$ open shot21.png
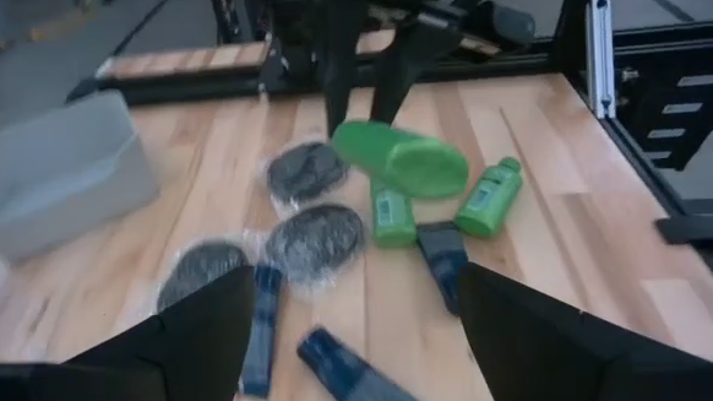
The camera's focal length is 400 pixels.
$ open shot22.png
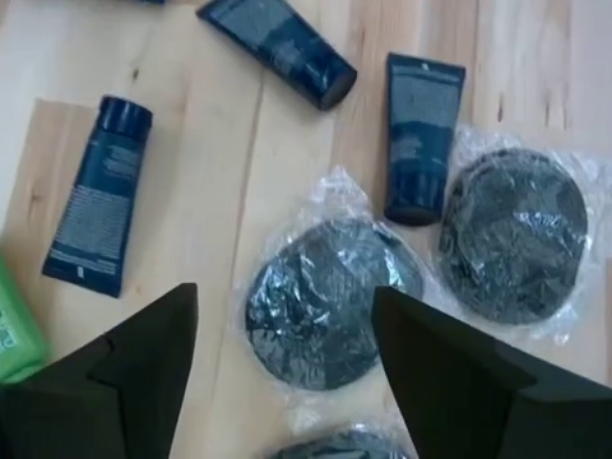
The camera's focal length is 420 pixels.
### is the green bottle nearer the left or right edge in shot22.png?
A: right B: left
B

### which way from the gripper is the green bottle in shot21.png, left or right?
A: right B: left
A

